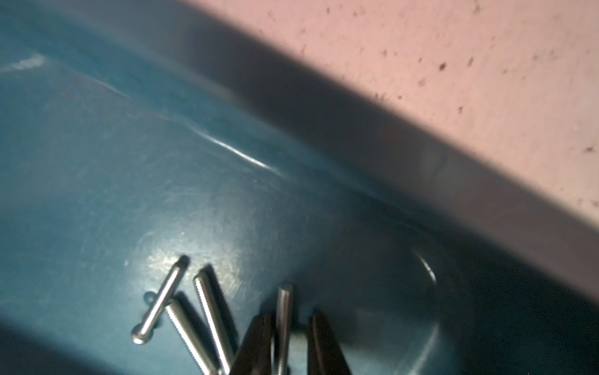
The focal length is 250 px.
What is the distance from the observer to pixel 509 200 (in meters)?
0.086

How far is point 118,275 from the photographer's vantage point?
97 mm

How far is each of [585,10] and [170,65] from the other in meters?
0.131

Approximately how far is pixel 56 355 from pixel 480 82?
0.190m

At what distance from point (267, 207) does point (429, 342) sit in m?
0.078

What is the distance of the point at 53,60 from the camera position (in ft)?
0.268

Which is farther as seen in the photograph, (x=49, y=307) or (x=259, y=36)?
(x=49, y=307)

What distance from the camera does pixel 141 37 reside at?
8.2 centimetres

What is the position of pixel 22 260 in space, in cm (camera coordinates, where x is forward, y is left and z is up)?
(9.8, 11.0, -2.7)

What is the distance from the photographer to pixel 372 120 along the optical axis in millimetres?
83

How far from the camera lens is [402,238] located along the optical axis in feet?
0.292

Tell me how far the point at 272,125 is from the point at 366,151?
0.108 ft

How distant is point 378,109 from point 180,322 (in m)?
0.104

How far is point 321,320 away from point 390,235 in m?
0.038

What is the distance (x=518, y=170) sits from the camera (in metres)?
0.085

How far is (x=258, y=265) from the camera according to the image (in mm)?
94

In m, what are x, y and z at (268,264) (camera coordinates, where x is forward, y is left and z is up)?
(0.094, 0.012, -0.027)

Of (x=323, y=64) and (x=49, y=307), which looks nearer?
(x=323, y=64)

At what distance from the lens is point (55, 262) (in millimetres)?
97

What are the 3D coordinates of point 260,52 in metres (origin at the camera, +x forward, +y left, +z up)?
(0.081, 0.013, 0.041)
